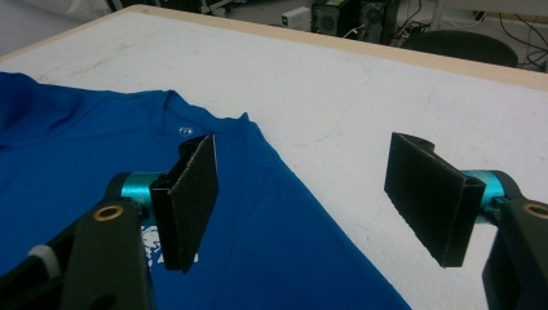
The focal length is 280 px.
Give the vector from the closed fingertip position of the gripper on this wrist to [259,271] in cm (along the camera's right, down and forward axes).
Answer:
(-1.8, 7.2, 7.5)

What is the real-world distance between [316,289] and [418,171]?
121mm

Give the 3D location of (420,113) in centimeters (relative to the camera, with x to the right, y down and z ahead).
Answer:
(15.3, -4.3, 29.0)

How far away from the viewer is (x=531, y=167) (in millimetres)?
229

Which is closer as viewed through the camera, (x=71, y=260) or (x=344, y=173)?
(x=71, y=260)

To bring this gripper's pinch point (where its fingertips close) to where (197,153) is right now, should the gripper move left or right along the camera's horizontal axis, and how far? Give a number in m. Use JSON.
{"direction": "left", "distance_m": 0.034}

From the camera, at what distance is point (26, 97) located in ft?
1.096

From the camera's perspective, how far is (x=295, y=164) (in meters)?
0.257

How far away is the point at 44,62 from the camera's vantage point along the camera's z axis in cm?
48.6

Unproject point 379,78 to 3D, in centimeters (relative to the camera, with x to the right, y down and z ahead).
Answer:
(13.0, -9.4, 34.4)

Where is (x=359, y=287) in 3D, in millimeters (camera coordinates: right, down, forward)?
(54, 83, 174)

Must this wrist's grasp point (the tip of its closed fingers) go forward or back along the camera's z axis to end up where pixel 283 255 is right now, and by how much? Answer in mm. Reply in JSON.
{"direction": "forward", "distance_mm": 81}

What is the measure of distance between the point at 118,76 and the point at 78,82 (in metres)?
0.062

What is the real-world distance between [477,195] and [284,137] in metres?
0.221

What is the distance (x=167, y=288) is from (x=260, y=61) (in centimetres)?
31.7

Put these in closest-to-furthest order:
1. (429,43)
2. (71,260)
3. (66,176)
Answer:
(71,260) → (66,176) → (429,43)

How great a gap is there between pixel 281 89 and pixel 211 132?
0.105 meters

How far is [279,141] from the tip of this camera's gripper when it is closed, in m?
0.170

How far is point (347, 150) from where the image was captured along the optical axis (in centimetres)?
26.4

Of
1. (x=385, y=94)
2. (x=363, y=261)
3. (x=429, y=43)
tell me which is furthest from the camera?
(x=429, y=43)

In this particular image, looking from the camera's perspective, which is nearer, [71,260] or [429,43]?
[71,260]

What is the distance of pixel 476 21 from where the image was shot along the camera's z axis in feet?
5.854

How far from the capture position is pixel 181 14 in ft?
1.948

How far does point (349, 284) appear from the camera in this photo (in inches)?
6.90

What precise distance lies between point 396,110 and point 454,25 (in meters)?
1.946

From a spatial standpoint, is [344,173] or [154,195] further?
[344,173]

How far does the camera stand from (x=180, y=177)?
0.078 metres
